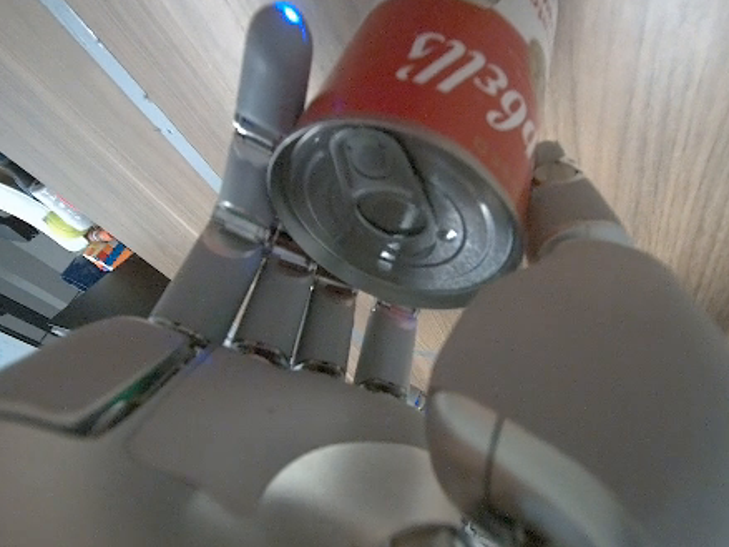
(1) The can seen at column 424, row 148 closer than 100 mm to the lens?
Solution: yes
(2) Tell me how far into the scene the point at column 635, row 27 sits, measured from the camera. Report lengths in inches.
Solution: 4.8 in
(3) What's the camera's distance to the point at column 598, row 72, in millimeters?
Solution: 138 mm
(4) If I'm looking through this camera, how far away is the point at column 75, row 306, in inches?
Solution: 29.6 in
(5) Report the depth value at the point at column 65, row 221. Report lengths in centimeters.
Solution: 76.1 cm
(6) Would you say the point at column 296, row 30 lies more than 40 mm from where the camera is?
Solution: yes
